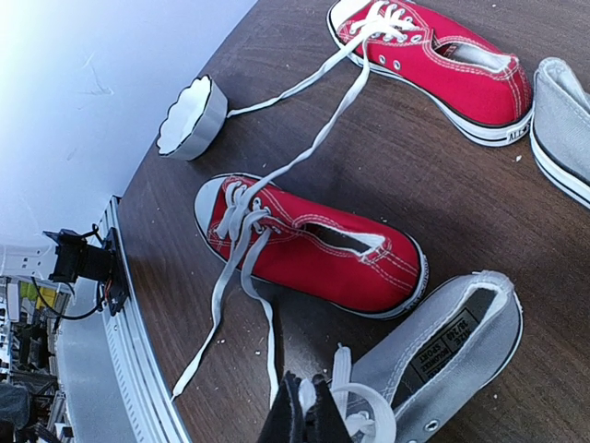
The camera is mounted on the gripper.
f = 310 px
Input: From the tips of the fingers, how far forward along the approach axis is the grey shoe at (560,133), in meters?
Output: 0.074 meters
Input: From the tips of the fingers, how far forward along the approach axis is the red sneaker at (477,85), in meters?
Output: 0.114 meters
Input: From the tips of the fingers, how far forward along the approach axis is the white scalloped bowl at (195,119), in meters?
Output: 0.349 meters
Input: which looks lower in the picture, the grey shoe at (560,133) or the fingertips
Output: the fingertips
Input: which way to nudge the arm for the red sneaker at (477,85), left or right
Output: right
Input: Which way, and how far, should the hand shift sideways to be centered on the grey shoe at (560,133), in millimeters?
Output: right 143 millimeters
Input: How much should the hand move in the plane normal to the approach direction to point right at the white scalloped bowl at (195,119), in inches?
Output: left 5.6 inches, up 2.1 inches
